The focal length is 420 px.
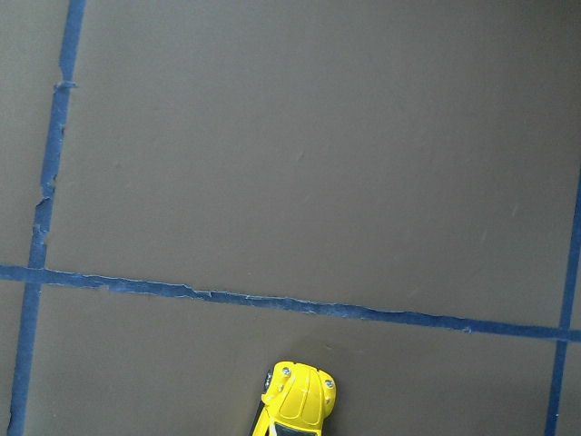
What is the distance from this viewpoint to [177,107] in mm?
245

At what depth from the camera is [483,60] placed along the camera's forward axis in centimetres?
25.9

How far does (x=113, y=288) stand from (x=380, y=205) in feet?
0.56

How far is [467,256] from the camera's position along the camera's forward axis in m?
0.27

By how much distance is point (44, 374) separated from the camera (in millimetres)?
263

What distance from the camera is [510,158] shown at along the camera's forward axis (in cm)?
26.4

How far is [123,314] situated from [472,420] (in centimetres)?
23.7

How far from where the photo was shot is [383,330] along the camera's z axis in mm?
269

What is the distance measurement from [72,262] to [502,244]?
0.27 metres

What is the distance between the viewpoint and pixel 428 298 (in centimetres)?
26.8

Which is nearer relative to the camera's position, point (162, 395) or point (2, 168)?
point (2, 168)

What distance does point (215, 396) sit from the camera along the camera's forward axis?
0.27 meters

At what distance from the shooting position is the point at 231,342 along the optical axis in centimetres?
26.4

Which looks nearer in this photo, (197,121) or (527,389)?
(197,121)

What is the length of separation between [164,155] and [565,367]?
0.952ft

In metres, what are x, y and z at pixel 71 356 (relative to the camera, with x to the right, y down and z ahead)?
(-0.136, 0.084, 0.261)

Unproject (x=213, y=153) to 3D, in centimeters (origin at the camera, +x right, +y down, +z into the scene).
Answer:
(-4.6, -4.0, 25.1)

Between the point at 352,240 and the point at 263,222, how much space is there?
5.7 centimetres

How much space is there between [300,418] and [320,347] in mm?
45

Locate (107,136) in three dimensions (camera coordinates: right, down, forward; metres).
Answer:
(-0.106, -0.048, 0.244)
